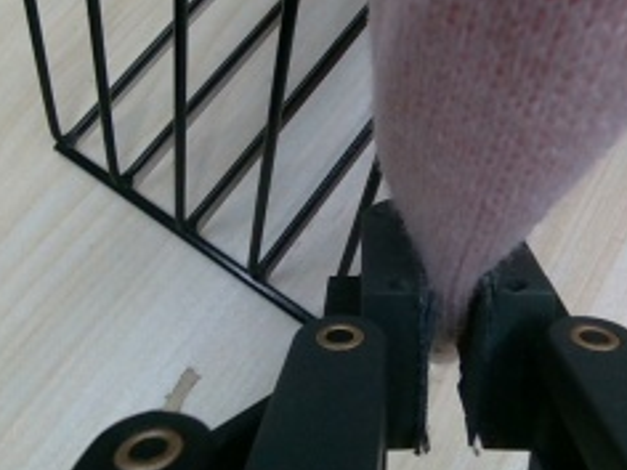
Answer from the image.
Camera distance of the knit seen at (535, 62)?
Approximately 0.059 m

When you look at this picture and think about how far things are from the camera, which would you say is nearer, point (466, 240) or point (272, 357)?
Point (466, 240)

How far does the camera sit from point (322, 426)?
Approximately 0.059 m

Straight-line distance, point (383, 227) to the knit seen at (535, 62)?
Approximately 0.044 m

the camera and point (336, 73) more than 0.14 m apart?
Yep

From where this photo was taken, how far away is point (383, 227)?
Approximately 0.098 m

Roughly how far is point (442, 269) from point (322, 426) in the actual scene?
Approximately 0.035 m

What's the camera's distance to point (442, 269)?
Approximately 0.085 m

